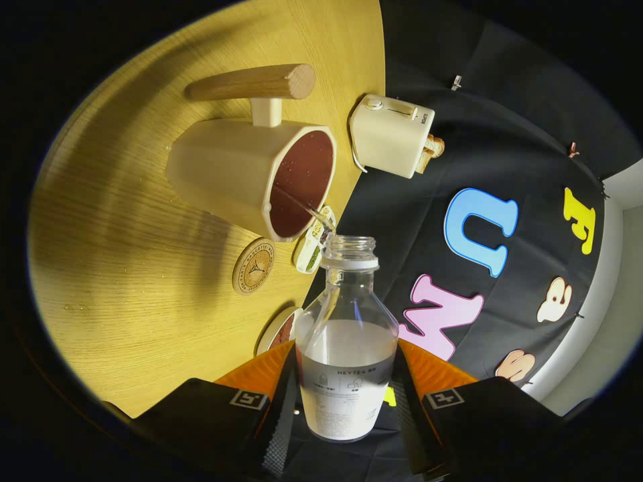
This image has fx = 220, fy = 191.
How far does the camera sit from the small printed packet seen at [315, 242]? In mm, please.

446 millimetres.

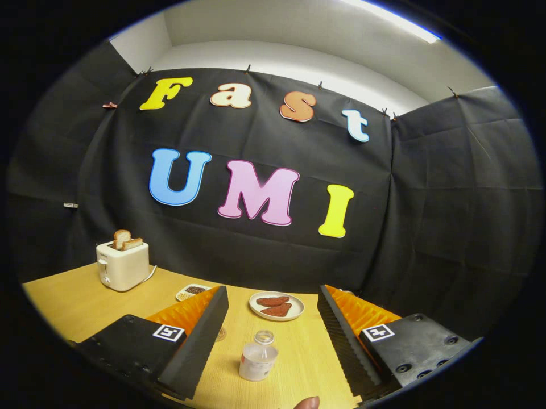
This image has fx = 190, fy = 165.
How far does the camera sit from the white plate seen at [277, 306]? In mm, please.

527 millimetres.

